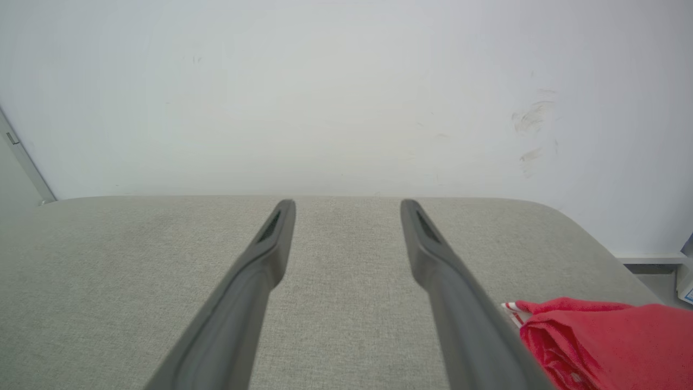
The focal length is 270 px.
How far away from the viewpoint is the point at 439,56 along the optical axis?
0.536 m

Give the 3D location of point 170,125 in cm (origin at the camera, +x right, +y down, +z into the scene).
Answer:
(-45.0, -17.9, 66.3)

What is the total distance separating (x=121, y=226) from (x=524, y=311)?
587mm

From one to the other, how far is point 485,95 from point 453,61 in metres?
0.102

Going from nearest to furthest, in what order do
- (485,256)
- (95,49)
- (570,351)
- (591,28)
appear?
(570,351) → (485,256) → (591,28) → (95,49)

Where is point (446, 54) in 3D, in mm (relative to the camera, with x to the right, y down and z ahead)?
(204, -287, 533)

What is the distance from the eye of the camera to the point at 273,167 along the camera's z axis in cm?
68.8

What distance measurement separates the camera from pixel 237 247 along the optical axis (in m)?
0.372

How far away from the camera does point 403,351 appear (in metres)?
0.242

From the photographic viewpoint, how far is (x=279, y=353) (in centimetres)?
24.2

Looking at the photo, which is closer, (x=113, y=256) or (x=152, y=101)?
(x=113, y=256)

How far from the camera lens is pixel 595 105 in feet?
1.797

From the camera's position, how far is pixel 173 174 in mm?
732

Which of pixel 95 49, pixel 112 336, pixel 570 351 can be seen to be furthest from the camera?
pixel 95 49

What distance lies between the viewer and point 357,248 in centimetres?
36.4

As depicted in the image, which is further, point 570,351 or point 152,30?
point 152,30

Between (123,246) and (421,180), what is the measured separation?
60.4cm

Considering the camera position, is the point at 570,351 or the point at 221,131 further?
the point at 221,131

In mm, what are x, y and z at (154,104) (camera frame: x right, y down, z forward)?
(-477, -225, 641)

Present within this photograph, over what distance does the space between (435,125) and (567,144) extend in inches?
12.02

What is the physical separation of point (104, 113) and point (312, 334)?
808mm

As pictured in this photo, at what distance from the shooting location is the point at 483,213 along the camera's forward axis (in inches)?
17.54

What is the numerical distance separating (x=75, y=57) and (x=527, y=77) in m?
1.044
